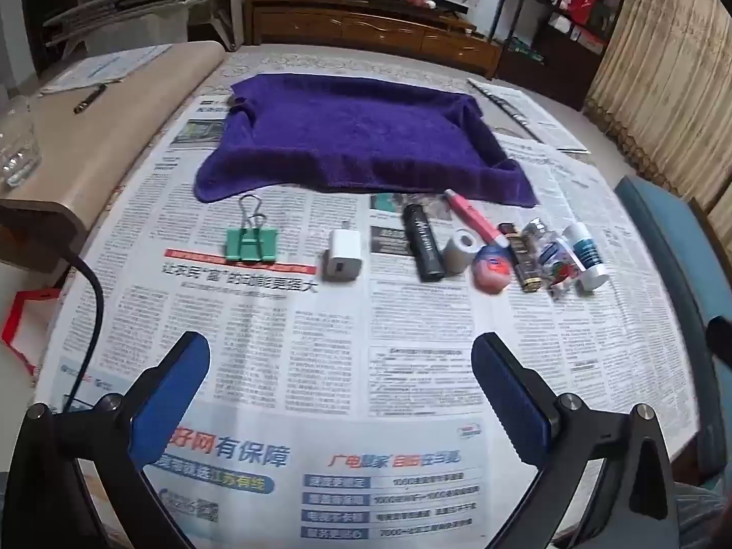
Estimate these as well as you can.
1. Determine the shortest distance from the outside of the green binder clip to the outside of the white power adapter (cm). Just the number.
4.1
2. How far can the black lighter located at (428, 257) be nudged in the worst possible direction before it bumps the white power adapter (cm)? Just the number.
5.3
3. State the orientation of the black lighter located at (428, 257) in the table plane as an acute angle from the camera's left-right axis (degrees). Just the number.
79
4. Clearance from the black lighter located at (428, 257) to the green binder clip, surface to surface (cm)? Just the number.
11.7
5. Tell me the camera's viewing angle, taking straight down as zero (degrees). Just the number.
34
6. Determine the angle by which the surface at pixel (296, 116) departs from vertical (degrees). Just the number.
90
